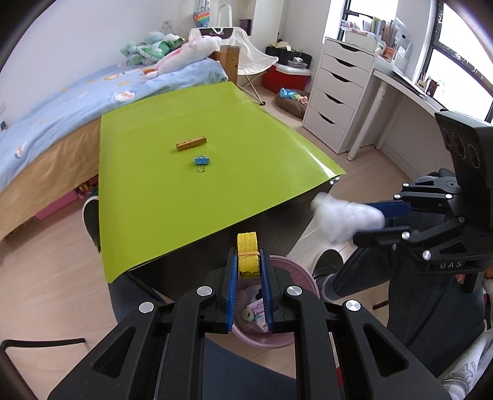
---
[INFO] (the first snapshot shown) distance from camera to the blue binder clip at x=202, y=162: 31.9 centimeters.
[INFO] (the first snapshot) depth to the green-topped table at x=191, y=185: 29.2 centimeters.
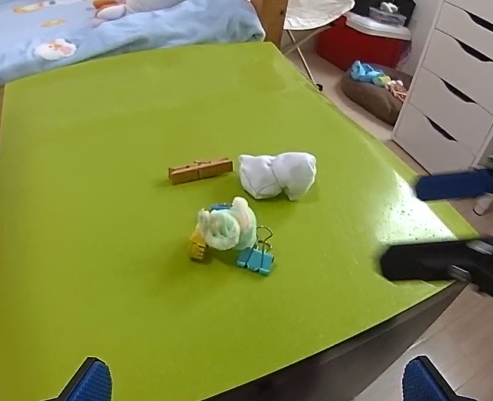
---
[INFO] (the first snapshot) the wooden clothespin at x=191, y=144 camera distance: 34.6 centimeters.
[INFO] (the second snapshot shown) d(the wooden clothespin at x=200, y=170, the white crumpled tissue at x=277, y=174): 7.3 centimeters.
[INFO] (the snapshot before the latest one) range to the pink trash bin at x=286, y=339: 33.4 centimeters.
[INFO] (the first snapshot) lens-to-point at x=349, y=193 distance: 87.6 centimeters.
